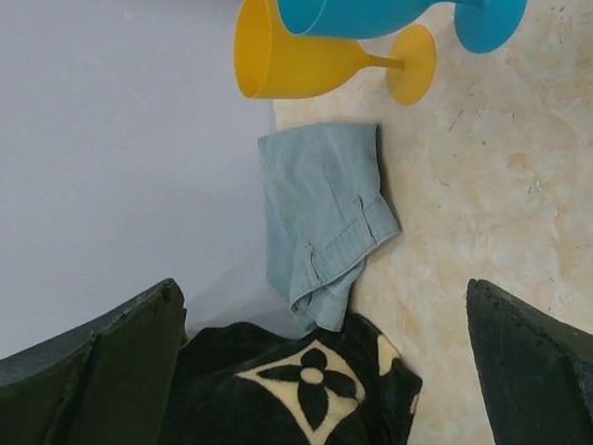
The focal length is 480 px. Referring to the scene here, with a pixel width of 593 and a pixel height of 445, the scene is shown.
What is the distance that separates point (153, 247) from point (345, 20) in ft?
1.518

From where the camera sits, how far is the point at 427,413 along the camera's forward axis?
0.468m

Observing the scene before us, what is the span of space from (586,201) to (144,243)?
1.763ft

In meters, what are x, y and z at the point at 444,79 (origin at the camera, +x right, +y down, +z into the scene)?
(0.132, -0.128, 0.425)

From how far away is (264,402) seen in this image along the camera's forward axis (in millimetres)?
486

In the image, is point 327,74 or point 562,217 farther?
point 327,74

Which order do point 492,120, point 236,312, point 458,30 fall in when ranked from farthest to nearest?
point 236,312 > point 458,30 > point 492,120

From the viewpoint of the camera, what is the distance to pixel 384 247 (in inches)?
20.56

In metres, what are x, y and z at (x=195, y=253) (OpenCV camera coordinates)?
(-0.142, 0.044, 0.691)

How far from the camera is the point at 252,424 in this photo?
47.8 cm

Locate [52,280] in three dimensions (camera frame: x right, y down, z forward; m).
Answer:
(-0.304, 0.073, 0.613)

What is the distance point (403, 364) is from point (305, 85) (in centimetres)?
29.9

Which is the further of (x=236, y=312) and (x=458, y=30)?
(x=236, y=312)

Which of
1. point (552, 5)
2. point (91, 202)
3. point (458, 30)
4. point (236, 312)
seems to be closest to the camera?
point (552, 5)

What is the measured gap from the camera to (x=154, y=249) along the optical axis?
67.1cm

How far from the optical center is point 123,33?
71.4cm

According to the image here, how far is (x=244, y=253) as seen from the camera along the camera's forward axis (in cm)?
71.9

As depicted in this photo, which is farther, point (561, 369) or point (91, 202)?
point (91, 202)

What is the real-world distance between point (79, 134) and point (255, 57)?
1.126 feet

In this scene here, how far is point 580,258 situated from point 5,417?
13.41 inches

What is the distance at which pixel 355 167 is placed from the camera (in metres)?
0.520

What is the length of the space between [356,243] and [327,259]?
0.220ft

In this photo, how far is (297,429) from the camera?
0.466 metres
